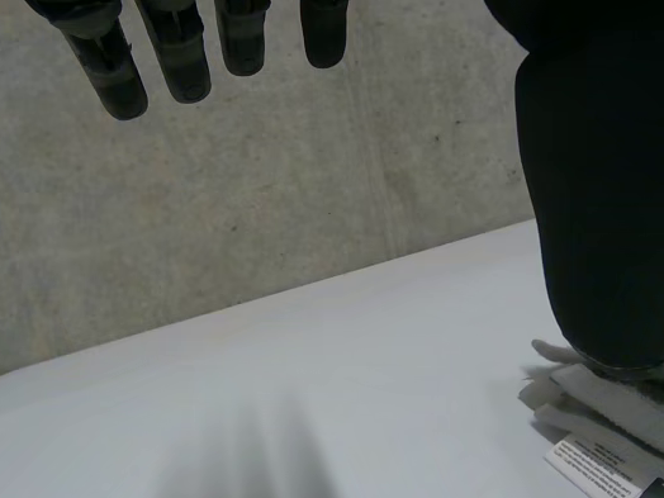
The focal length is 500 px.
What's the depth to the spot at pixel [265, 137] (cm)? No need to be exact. 66
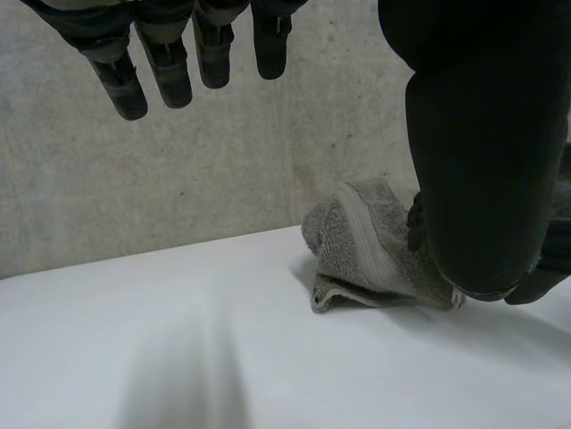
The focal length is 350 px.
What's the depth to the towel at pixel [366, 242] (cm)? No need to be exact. 37
